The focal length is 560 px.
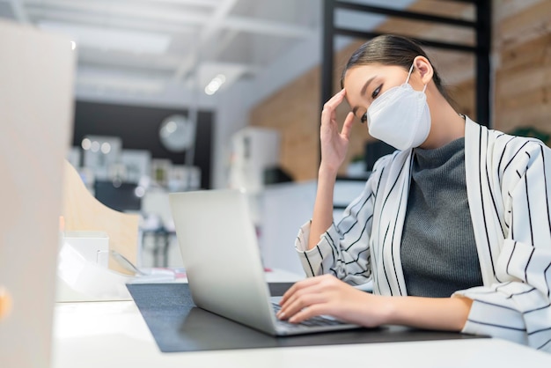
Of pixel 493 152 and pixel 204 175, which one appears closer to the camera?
pixel 493 152

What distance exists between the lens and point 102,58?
27.7 feet

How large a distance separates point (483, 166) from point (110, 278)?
721 mm

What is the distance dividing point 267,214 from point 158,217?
202 cm

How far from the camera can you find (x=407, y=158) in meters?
1.28

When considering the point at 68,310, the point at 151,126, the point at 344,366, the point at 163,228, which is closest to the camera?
the point at 344,366

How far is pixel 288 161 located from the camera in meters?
7.50

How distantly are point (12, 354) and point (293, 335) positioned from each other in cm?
35

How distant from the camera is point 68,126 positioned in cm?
49

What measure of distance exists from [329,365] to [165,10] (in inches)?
237

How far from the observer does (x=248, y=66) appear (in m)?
7.89

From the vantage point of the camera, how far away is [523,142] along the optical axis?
1.01m

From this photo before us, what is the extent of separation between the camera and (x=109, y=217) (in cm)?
139

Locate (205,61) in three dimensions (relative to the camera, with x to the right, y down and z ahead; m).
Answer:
(-1.01, -1.78, 8.15)

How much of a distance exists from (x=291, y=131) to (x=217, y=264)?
6.66 meters

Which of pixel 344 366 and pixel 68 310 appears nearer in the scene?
pixel 344 366

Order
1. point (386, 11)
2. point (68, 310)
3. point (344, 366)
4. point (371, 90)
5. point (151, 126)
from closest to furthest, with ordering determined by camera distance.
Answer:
point (344, 366)
point (68, 310)
point (371, 90)
point (386, 11)
point (151, 126)

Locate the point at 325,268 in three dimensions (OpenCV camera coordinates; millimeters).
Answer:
(111, 190, 1258)

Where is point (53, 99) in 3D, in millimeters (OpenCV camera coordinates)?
(-191, -73, 483)

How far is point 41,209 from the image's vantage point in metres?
0.48

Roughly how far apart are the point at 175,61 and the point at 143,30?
1.43m

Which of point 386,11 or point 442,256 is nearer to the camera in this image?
point 442,256

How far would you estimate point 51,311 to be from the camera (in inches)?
19.1
